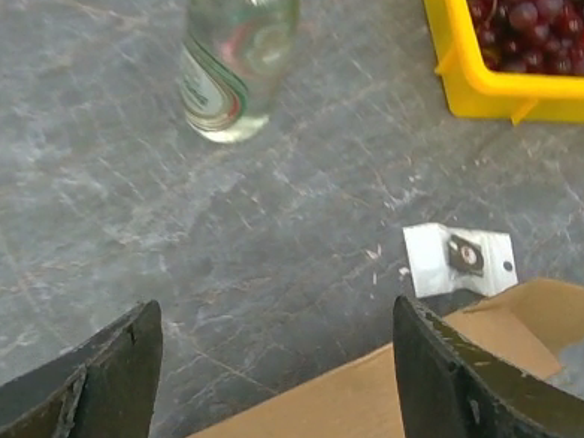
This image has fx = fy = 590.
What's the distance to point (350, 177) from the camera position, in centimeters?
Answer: Close to 42.9 cm.
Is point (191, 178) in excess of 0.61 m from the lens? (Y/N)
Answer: N
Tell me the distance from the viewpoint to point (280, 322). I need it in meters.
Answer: About 0.371 m from the camera.
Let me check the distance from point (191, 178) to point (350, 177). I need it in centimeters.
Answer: It comes to 11.4 cm.
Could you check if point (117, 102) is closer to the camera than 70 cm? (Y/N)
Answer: Y
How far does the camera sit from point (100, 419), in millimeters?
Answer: It's about 96 mm away.
